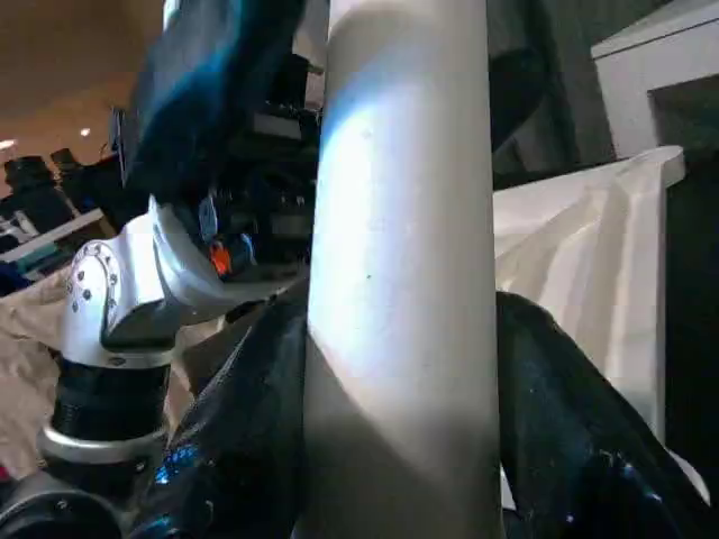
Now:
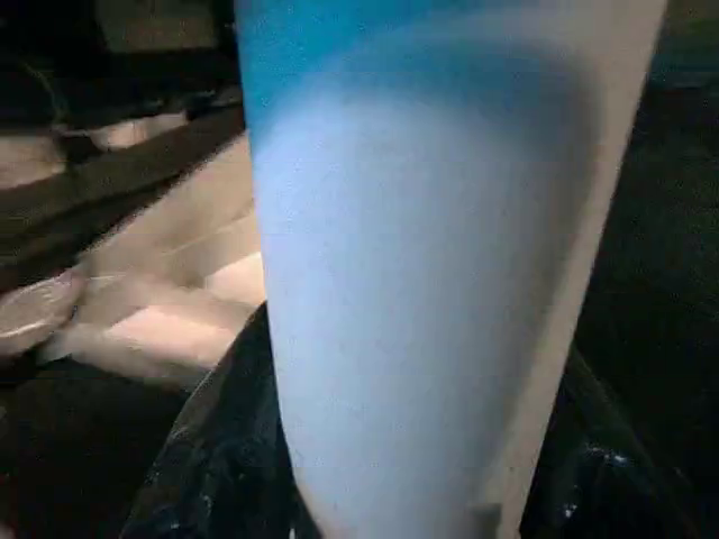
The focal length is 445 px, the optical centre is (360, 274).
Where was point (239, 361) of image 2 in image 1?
on the gripper
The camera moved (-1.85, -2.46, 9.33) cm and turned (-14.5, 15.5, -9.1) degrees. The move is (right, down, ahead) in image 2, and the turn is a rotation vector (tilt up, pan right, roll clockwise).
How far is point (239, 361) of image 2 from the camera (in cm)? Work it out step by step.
Match in image 1: it moves with the camera, so can't triangulate
Depth by eye: about 7.1 cm
